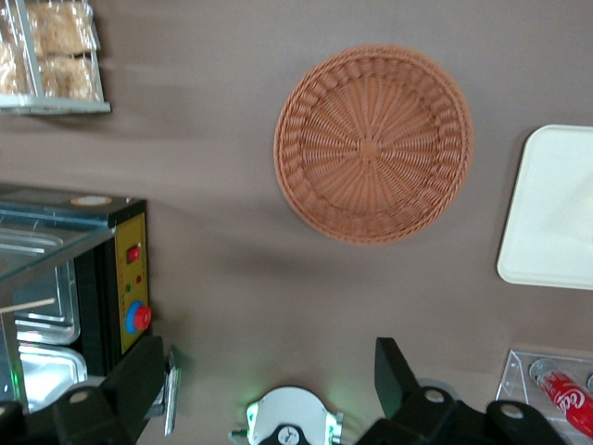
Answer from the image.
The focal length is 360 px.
(1) Figure out whether pixel (240, 317) or the empty basket at pixel (373, 144) is nearer the camera.
Solution: The empty basket at pixel (373, 144).
(2) Pixel (65, 235) — depth (inches)?
Solution: ~20.0 inches.
(3) What's the camera's distance to pixel (149, 415) (inches)?
Solution: ~27.0 inches.
(4) If I'm looking through this camera, how far away is pixel (175, 121) (inches)?
Solution: ~23.8 inches.
(5) Tell me: pixel (327, 400) or pixel (302, 94), which is nearer the camera?
Solution: Pixel (302, 94).
(6) Pixel (302, 94) to pixel (240, 317), how far (inches)?
Solution: ~16.8 inches.
